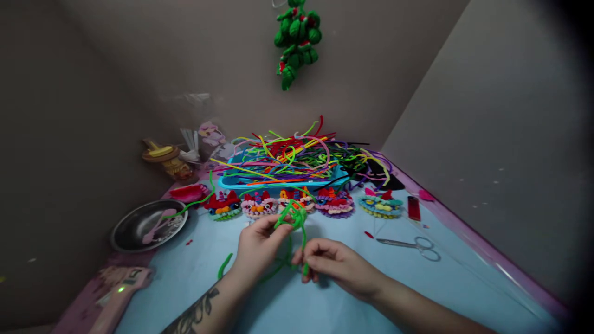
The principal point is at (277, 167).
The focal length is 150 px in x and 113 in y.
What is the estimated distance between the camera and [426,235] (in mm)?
315

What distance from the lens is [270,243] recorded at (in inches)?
8.63

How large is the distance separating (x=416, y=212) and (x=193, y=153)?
2.273 feet

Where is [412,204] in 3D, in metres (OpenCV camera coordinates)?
(0.347, 0.127, 0.376)

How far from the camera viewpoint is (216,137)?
501 millimetres

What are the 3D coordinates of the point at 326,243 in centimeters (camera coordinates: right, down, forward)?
(7.6, 15.9, 22.7)

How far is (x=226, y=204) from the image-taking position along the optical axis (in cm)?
37.0

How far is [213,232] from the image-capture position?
35.2 cm

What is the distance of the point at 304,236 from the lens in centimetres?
23.7

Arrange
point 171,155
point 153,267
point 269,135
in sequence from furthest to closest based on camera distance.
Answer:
point 269,135
point 171,155
point 153,267

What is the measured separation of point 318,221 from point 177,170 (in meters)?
0.450

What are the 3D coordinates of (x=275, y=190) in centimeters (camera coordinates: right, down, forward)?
(-0.6, 8.0, 38.0)

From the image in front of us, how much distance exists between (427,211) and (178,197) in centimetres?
63.4

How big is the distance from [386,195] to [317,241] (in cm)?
23.7

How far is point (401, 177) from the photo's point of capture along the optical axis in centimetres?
46.5

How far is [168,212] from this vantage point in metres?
0.390

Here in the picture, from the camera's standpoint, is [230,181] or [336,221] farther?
[230,181]

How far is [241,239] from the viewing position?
0.226 meters

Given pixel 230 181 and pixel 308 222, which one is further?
pixel 230 181

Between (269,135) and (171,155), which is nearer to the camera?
(171,155)

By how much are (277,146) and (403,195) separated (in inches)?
15.81

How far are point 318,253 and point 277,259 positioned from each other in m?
0.094

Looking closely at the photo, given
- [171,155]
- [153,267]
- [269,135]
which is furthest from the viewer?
[269,135]
